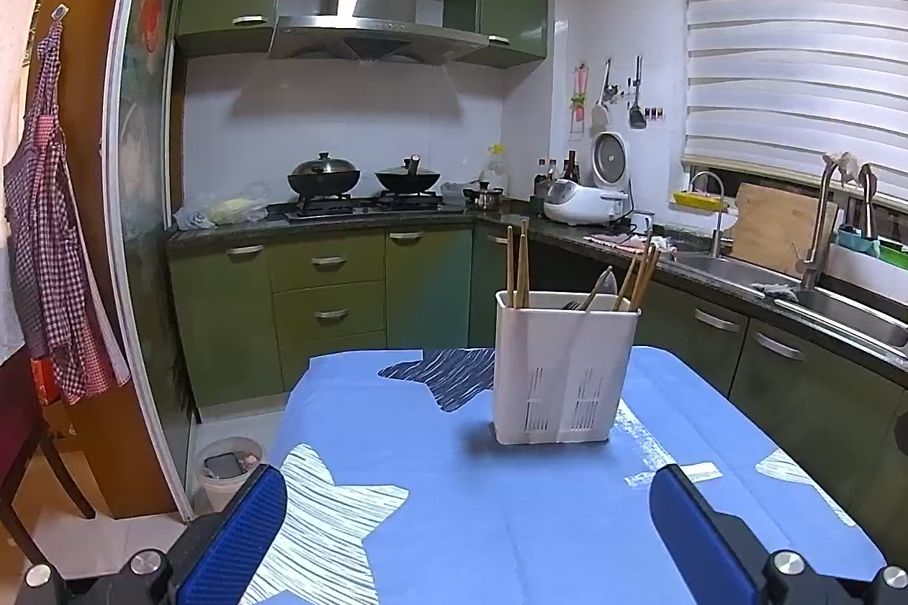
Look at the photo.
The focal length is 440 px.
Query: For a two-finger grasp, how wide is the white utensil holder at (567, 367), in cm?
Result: To fit around the white utensil holder at (567, 367), the fingers should spread 13.9 cm.
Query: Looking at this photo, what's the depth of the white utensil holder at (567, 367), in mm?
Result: The estimated depth of the white utensil holder at (567, 367) from the camera is 442 mm.
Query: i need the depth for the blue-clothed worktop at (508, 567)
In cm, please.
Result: The range from the camera to the blue-clothed worktop at (508, 567) is 32.1 cm.
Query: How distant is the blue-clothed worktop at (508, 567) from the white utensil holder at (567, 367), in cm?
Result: The actual distance between the white utensil holder at (567, 367) and the blue-clothed worktop at (508, 567) is close to 20.8 cm.
